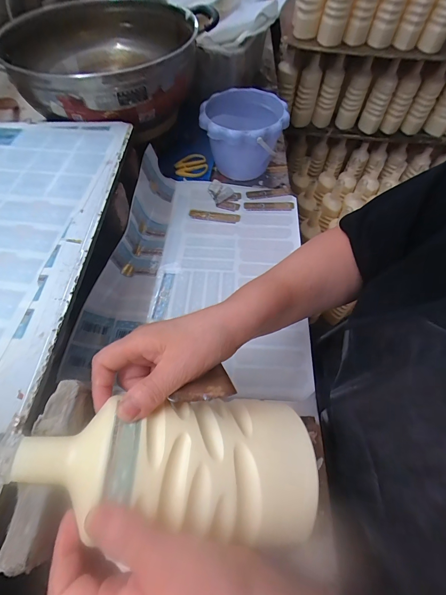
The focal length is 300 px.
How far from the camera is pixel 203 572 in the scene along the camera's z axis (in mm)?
175

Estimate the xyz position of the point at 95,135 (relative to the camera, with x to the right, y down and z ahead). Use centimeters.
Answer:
(-18.8, -23.9, 44.6)

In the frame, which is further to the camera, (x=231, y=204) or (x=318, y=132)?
(x=318, y=132)

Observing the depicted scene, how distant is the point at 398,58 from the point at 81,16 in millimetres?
967

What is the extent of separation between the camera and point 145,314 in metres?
0.444

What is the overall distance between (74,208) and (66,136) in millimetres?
155

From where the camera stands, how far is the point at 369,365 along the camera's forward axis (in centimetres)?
26.1

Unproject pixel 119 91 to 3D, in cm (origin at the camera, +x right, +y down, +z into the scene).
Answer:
(-15.0, -29.9, 43.7)

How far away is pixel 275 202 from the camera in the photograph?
1.861 feet

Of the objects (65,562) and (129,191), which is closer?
(65,562)

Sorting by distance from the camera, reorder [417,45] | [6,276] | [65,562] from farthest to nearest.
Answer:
1. [417,45]
2. [6,276]
3. [65,562]

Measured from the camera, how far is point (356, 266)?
1.043ft

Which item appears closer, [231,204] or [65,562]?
[65,562]

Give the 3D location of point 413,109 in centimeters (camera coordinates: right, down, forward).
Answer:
(70.5, -69.7, 111.7)

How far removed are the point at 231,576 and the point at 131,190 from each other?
17.76 inches

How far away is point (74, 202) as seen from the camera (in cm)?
38.0

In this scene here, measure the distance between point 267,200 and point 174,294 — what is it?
0.262 metres

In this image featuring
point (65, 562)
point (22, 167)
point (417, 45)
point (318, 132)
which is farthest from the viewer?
point (318, 132)

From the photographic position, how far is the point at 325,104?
115.5 centimetres

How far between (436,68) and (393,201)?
3.628ft

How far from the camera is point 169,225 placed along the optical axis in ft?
1.757

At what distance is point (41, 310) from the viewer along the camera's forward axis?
1.003ft

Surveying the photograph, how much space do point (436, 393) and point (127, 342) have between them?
234 mm
